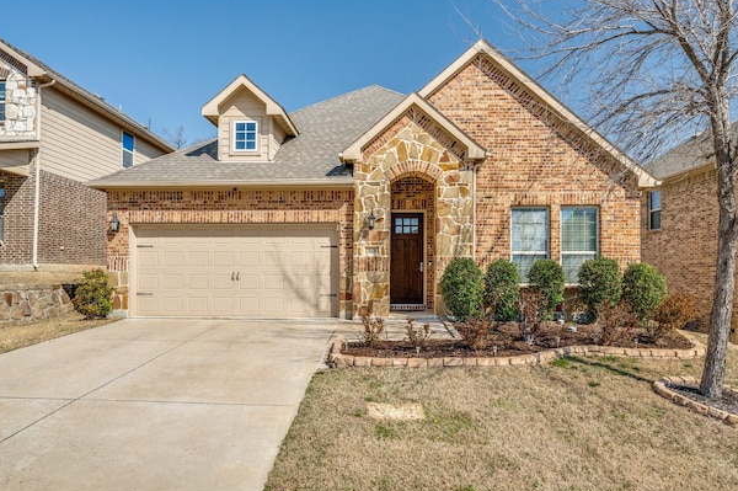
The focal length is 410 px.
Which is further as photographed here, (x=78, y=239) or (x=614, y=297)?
(x=78, y=239)

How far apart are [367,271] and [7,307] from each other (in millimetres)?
8604

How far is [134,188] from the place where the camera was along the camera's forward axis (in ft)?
33.3

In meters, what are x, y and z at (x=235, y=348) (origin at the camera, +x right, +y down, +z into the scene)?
(-2.34, 1.81, 7.23)

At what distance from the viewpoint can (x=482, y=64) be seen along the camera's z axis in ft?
36.1

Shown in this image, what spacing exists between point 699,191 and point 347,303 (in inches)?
464

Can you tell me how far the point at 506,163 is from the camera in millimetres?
10663

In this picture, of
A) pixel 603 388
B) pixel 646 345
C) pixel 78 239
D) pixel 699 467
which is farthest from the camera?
pixel 78 239

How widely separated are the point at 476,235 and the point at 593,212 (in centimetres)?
304

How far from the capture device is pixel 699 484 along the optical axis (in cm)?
351

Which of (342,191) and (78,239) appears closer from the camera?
(342,191)

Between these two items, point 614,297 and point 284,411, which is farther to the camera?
point 614,297

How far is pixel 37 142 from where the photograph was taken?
12639mm

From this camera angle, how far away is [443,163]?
9986 mm

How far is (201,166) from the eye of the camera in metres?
10.8

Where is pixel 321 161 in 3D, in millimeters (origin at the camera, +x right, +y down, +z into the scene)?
(-1236, -2180, 10786)

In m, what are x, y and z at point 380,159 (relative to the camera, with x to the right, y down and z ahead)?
(0.28, -2.07, 9.95)

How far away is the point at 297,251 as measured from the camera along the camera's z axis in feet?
33.7

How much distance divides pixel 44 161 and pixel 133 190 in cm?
535

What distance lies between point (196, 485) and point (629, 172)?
1095cm

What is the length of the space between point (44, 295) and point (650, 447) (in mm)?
13121

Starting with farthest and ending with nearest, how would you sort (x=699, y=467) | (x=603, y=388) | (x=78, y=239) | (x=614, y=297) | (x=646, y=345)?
(x=78, y=239) → (x=614, y=297) → (x=646, y=345) → (x=603, y=388) → (x=699, y=467)

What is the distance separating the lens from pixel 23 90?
12753 mm
